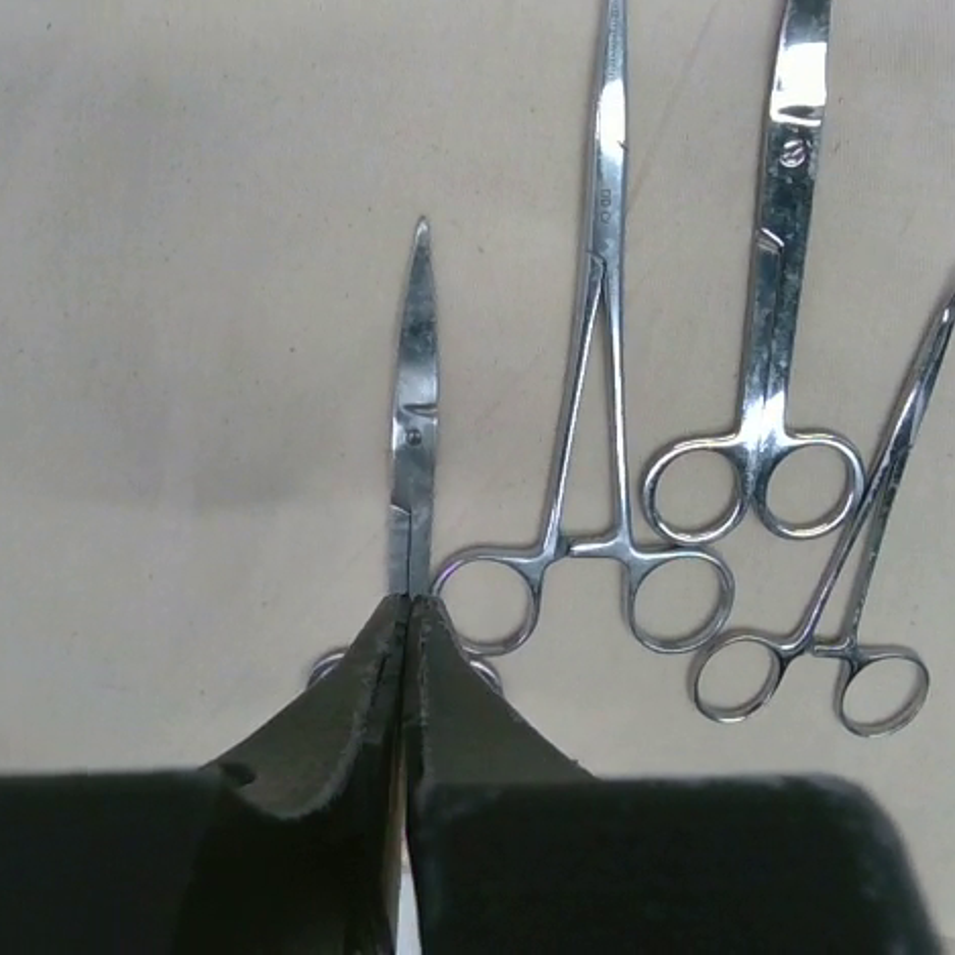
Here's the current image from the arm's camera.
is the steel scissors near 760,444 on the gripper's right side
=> yes
